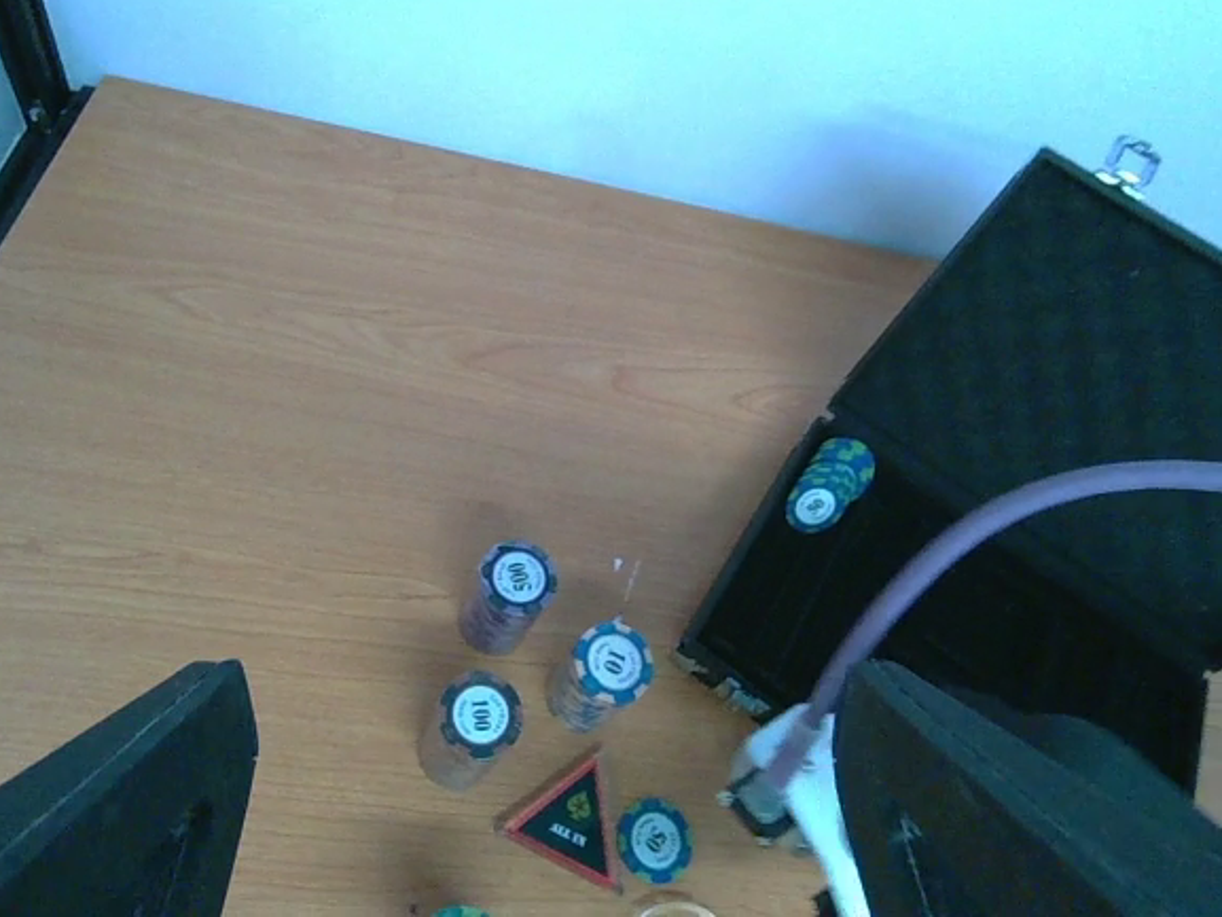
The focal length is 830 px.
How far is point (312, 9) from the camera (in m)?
0.585
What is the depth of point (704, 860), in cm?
43.2
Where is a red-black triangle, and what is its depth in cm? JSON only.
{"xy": [570, 822], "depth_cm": 42.4}
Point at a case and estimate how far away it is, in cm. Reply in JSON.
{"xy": [1057, 452], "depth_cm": 51.4}
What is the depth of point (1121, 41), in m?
0.563
